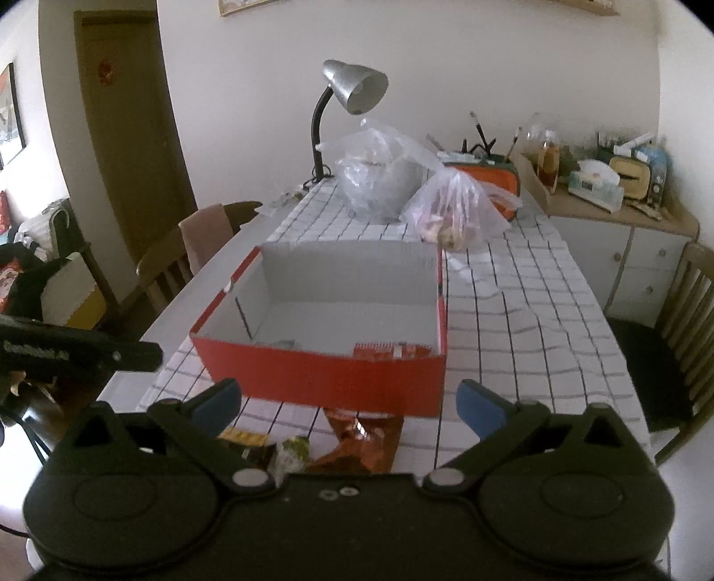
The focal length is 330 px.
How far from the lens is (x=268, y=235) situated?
78.6cm

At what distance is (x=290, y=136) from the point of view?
1057 millimetres

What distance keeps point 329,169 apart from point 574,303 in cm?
85.7

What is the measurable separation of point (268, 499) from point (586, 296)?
1.990 ft

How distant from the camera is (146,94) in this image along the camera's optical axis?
1.844 metres

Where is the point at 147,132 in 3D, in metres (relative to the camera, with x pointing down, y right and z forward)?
(-1.332, -1.586, 1.972)

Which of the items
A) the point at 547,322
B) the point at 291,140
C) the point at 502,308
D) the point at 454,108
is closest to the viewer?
the point at 547,322

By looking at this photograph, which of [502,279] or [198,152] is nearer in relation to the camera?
[502,279]

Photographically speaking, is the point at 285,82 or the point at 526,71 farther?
the point at 285,82

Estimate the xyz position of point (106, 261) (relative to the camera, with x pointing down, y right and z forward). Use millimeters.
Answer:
(-284, -1617, 1756)

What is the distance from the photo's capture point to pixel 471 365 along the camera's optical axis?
1.333 feet

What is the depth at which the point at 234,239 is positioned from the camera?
0.795 meters

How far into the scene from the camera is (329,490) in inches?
2.11

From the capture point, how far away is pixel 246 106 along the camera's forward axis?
1.004 meters

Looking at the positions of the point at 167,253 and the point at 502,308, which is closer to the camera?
the point at 502,308

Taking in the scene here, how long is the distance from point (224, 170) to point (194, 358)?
0.976 metres

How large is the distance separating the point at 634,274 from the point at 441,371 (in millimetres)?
901

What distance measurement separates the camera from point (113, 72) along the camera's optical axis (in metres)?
1.451

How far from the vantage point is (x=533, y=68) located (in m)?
0.734

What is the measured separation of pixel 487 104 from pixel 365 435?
103.3 cm

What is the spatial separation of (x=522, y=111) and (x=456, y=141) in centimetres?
25.8

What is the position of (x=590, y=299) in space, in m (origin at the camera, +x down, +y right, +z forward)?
(-0.009, 0.416, 0.469)

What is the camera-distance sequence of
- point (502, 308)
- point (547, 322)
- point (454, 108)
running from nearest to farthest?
point (547, 322)
point (502, 308)
point (454, 108)
